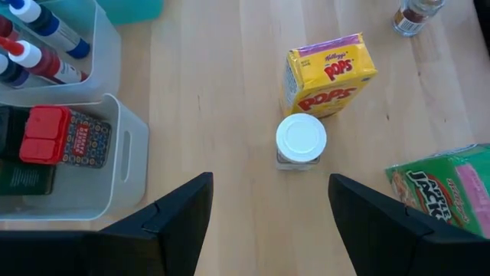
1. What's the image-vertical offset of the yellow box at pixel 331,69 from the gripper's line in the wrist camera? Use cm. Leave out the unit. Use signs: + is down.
-4.0
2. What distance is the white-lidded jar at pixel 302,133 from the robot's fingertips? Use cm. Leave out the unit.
12.1
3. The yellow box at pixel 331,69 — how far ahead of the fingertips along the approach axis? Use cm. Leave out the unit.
12.4
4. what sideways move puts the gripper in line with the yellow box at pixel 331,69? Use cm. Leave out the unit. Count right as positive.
6.1
